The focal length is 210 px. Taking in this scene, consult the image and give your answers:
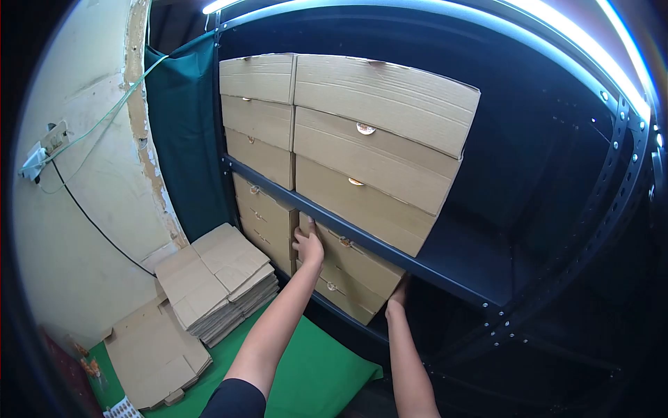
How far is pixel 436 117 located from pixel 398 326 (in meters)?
0.429

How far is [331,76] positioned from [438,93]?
172 mm

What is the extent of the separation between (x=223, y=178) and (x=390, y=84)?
0.639m

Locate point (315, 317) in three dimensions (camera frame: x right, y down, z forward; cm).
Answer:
(-8.6, 40.7, 67.6)

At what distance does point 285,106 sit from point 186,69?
37.4 centimetres

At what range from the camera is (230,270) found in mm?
638

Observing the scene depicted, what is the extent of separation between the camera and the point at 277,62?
1.097 ft

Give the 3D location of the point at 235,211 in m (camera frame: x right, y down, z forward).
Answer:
(-0.403, 0.036, 0.759)

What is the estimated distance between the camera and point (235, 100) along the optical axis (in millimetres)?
456

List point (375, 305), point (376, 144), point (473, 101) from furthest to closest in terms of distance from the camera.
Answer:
point (375, 305) > point (376, 144) > point (473, 101)

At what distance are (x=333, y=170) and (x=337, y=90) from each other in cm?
14.8

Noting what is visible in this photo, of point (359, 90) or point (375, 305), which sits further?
point (375, 305)

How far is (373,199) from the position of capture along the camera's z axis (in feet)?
1.225

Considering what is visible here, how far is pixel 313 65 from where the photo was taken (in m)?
0.310

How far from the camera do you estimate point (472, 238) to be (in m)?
0.432

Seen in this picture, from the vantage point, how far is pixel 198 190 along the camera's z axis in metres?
0.635

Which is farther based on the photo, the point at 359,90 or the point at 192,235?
the point at 192,235

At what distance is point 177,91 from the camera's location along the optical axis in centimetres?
41.7

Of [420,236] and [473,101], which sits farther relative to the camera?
[420,236]

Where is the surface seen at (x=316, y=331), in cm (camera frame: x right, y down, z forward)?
(-7.9, 45.6, 65.2)

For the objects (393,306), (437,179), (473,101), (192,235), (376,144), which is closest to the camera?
(473,101)

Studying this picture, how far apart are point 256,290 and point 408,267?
563mm

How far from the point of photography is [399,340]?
0.395m
